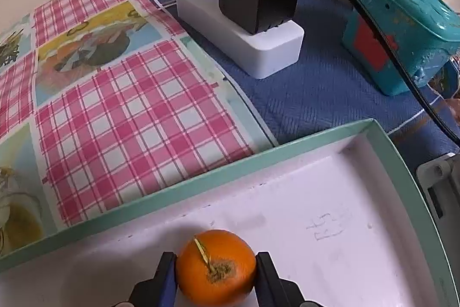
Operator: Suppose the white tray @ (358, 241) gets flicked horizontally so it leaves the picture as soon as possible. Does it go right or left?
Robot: right
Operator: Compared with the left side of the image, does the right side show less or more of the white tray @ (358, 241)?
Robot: more
